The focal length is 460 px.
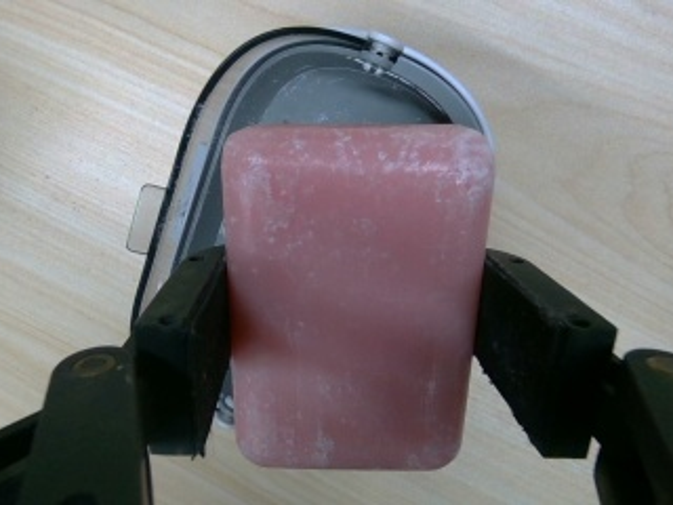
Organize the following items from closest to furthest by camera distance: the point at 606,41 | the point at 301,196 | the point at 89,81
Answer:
1. the point at 301,196
2. the point at 606,41
3. the point at 89,81

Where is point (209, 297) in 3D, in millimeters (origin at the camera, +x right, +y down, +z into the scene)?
(-22, 8, 77)

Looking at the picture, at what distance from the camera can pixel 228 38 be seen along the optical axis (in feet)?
0.547

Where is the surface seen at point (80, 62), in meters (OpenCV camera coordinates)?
(-0.101, -0.075, 0.174)

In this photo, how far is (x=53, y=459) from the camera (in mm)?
49

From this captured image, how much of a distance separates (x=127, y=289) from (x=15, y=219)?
0.059 meters

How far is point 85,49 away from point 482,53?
15.0 centimetres

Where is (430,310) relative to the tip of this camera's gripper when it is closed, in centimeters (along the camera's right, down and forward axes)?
(1.4, 0.4, -2.9)

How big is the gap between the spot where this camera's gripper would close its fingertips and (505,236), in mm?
90

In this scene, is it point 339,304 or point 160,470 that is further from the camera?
point 160,470

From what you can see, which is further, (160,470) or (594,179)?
(160,470)

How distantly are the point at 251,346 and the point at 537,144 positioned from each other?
13.2 centimetres

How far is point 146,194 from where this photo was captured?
0.184 metres

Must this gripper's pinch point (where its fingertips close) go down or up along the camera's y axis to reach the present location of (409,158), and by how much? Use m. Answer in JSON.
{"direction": "up", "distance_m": 0.022}

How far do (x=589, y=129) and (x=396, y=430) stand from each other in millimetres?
132

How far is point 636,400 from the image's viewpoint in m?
0.064

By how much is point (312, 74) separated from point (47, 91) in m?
0.122

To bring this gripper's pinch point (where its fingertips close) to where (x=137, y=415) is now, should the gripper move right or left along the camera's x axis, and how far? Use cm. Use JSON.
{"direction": "left", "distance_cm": 2.8}

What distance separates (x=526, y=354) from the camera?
7.9 cm

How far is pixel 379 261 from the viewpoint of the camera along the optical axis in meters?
0.081

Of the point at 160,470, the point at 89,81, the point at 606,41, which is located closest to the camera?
the point at 606,41

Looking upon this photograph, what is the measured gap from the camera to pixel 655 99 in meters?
0.159

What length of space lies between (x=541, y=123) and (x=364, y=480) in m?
0.172

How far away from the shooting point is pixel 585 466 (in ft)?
0.658

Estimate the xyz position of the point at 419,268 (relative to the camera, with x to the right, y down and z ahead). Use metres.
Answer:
(0.014, 0.003, 0.082)

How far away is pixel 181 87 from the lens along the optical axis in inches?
6.82

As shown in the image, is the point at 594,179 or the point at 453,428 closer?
the point at 453,428
